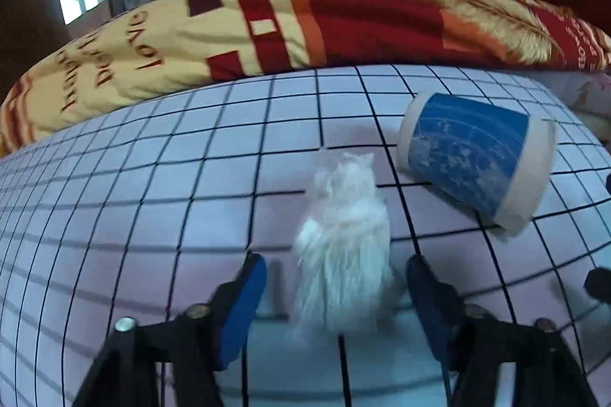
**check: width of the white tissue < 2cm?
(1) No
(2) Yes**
1

